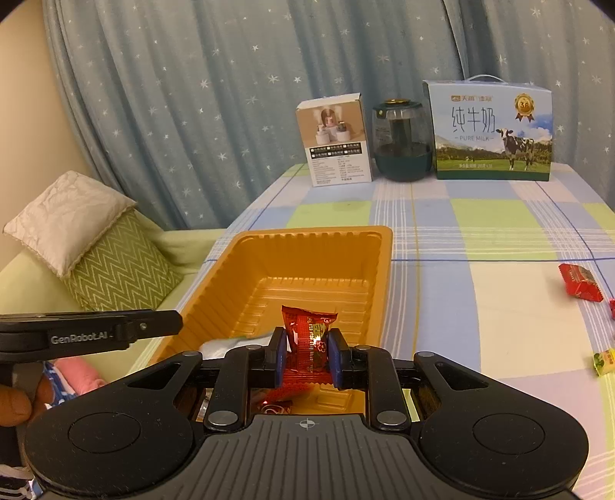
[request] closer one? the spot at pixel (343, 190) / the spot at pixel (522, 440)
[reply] The spot at pixel (522, 440).
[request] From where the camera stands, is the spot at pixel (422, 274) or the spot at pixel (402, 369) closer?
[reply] The spot at pixel (402, 369).
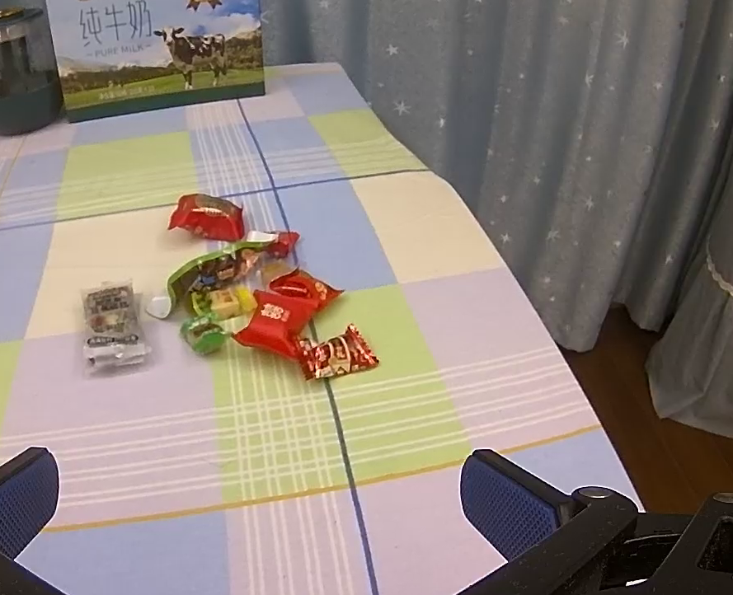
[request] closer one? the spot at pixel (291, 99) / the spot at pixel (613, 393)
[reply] The spot at pixel (291, 99).
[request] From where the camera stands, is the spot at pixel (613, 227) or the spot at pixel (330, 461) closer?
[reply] The spot at pixel (330, 461).
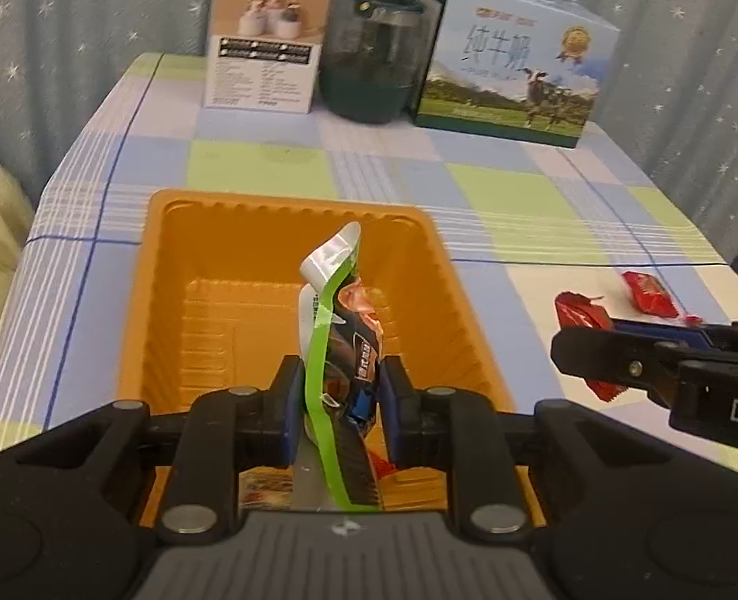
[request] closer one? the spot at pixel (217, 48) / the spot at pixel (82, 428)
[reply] The spot at pixel (82, 428).
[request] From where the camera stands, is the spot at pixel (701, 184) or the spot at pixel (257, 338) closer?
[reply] The spot at pixel (257, 338).
